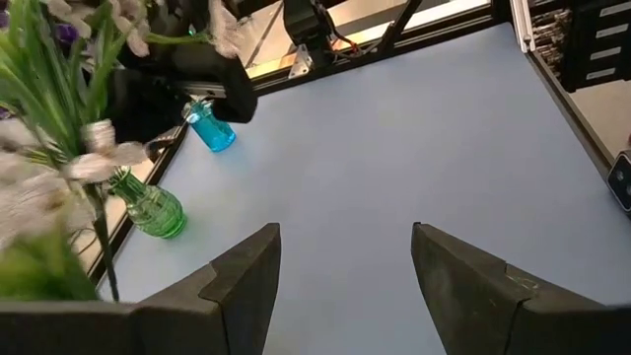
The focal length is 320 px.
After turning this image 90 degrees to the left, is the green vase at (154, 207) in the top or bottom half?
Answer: bottom
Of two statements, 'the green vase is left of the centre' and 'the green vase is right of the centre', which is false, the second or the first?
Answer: the second
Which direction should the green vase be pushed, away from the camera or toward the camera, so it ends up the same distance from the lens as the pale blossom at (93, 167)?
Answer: toward the camera
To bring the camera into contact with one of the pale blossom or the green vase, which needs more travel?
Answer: the green vase
